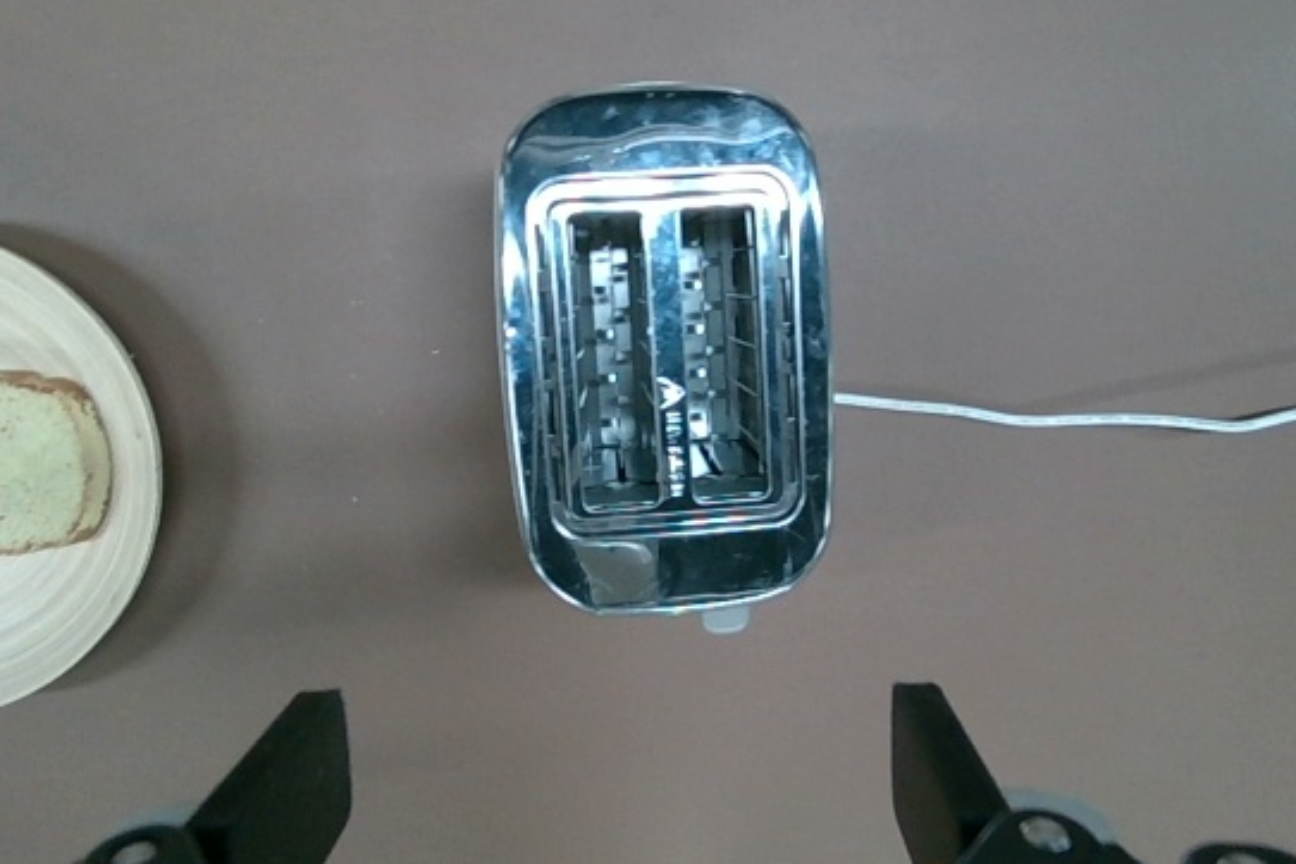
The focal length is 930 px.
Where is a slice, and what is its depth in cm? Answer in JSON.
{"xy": [10, 445], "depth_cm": 55.1}
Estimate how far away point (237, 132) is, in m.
0.576
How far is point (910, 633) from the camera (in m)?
0.642
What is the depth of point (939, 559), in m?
0.639
